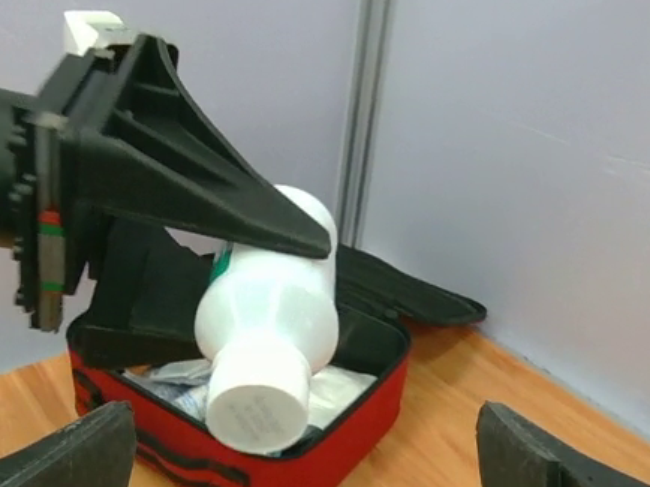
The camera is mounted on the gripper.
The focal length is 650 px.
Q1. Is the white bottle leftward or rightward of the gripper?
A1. Easy: left.

